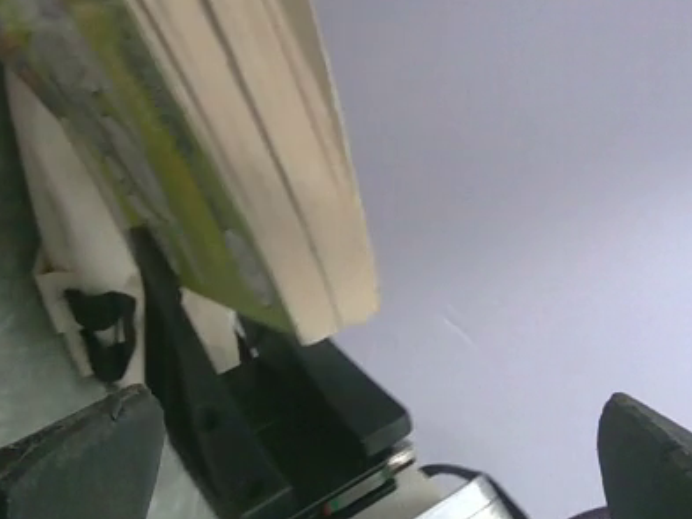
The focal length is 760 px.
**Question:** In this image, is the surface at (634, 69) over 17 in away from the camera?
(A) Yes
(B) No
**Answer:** A

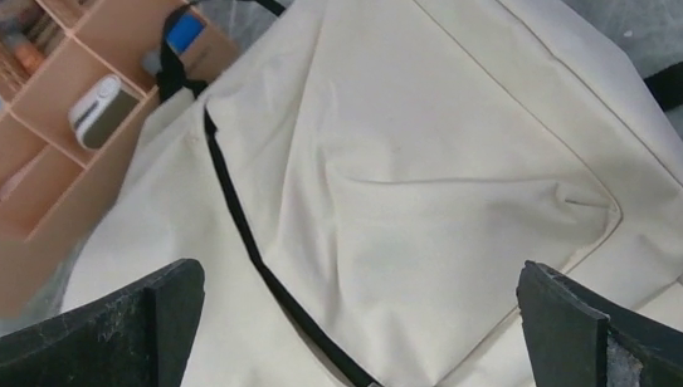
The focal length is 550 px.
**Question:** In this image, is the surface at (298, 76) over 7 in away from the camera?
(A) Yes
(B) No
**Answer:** A

